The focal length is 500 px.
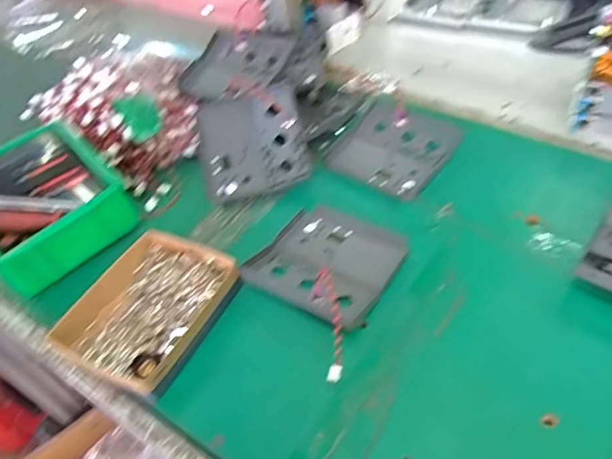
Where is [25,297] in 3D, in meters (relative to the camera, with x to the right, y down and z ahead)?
(-0.337, 0.082, 0.632)

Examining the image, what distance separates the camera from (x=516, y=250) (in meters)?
0.609

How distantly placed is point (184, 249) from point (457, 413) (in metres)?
0.363

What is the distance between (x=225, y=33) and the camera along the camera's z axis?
2.903ft

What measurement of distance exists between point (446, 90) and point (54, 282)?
66.6cm

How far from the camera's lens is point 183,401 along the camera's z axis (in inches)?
20.89

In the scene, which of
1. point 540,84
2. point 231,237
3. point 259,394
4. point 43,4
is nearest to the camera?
point 259,394

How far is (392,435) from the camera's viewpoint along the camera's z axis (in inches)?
18.47

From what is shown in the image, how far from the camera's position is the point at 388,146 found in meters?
0.753

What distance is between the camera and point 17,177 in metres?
0.716

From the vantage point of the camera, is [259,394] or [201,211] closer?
[259,394]

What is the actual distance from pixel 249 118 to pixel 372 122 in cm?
18.9

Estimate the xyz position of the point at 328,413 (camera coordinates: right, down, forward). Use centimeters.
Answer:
(2.3, 18.3, 49.8)

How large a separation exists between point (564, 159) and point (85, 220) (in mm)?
653

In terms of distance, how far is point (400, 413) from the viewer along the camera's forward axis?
48.2 cm

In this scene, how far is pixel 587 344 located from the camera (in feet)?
1.688

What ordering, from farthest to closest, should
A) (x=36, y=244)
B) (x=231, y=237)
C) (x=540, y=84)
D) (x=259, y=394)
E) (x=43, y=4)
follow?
(x=43, y=4) → (x=540, y=84) → (x=231, y=237) → (x=36, y=244) → (x=259, y=394)

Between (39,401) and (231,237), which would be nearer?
(231,237)

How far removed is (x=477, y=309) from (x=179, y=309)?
335mm

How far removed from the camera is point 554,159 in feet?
2.348

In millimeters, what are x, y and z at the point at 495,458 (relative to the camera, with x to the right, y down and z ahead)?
(174, 210, 448)

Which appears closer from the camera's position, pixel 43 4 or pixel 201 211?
pixel 201 211

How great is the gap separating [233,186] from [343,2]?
457mm
